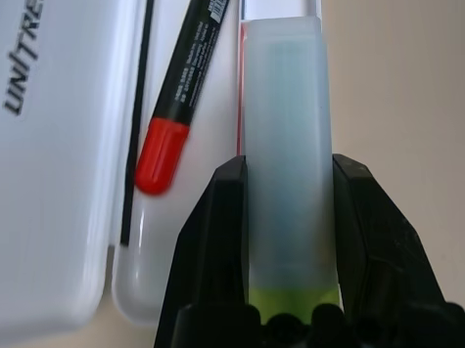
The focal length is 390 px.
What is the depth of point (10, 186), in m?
0.124
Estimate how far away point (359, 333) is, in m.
0.065
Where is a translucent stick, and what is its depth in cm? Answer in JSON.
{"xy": [284, 164], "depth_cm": 11.5}
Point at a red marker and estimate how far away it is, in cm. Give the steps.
Location: (186, 86)
Opposite edges: (168, 68), (203, 79)
Apparent size = √((203 - 168)² + (79 - 68)²) = 37 px
Physical size ≈ 1.7 cm
Distance from the camera = focal length × physical size / apparent size = 390 × 1.7 / 37 = 17.9 cm
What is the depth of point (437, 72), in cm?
18.8
